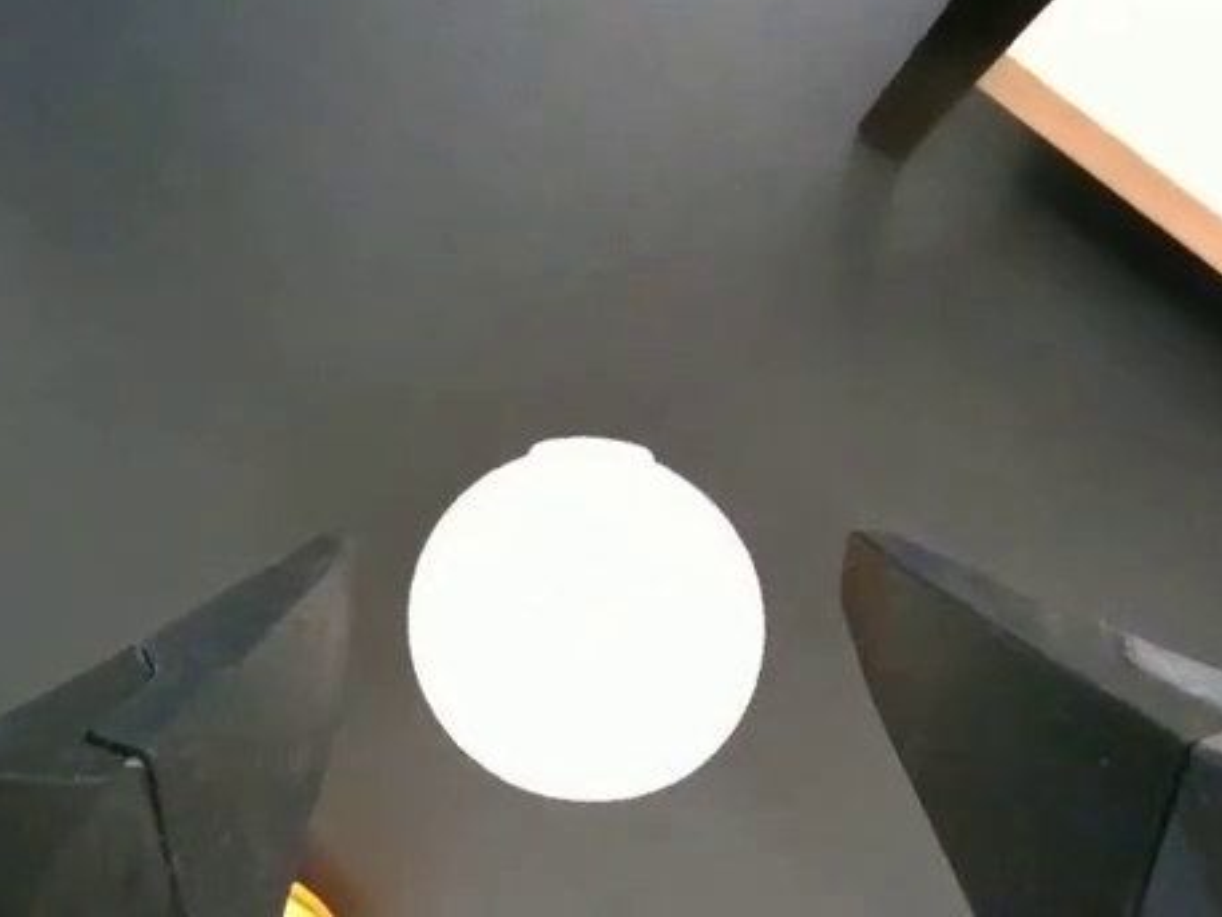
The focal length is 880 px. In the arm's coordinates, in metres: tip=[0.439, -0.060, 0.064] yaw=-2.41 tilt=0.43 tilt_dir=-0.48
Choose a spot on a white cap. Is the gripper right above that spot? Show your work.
White cap: at (586, 618)
Spot straight below the gripper: (624, 583)
Offset right in the picture: about -0.005 m
Offset up in the picture: about -0.005 m
Picture right, in the arm's axes = (cos(yaw), sin(yaw)) = (cos(-2.41), sin(-2.41)) = (-0.744, -0.668)
Picture up, in the arm's axes = (-sin(yaw), cos(yaw)) = (0.668, -0.744)
Move = offset right * picture right + offset up * picture up = -0.005 * (-0.744, -0.668) + (-0.005) * (0.668, -0.744) = (0.000, 0.007) m
Target = tip + move = (0.439, -0.060) + (0.000, 0.007) = (0.439, -0.053) m
Distance to move = sqrt(0.000^2 + 0.007^2) = 0.007 m
Lined up (within 0.02 m)? 0.007 < 0.02, so yes
